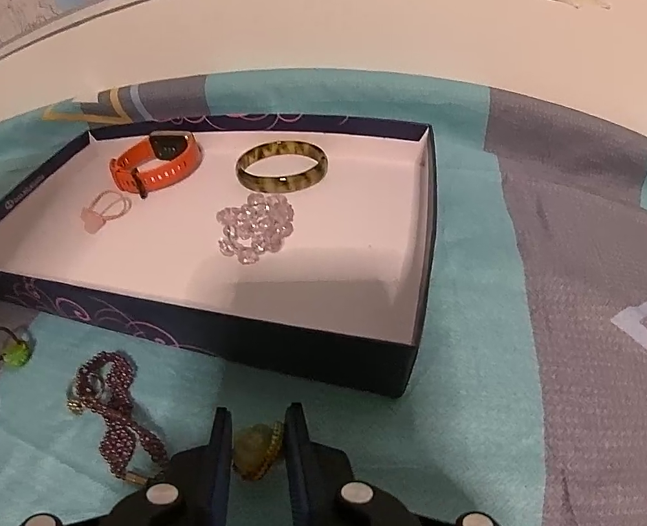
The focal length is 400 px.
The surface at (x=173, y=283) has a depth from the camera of 7.5 inches.
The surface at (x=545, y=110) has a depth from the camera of 11.4 inches.
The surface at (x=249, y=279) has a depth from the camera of 7.6 inches.
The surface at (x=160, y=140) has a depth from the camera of 11.2 inches.
